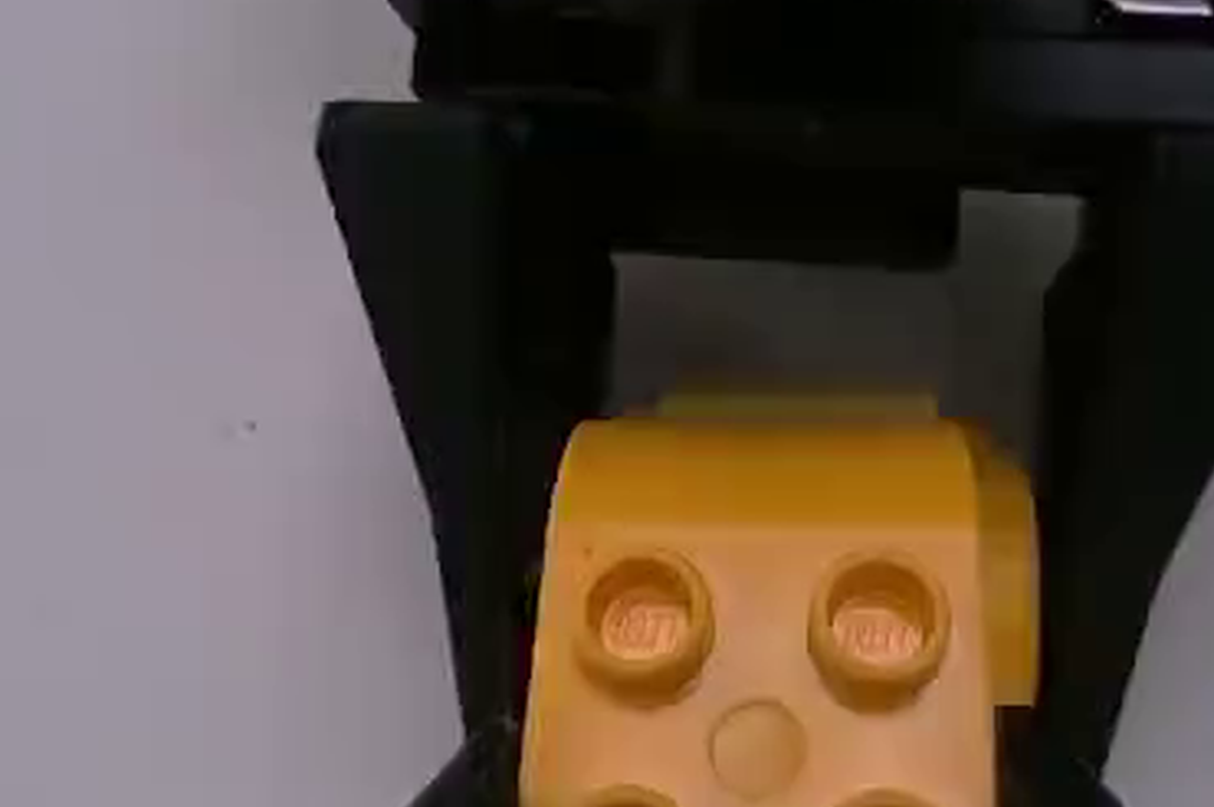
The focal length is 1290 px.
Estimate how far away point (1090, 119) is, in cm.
12.7
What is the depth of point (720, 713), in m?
0.089
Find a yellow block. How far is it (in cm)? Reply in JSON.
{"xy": [782, 605], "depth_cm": 9.4}
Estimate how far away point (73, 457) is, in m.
0.191
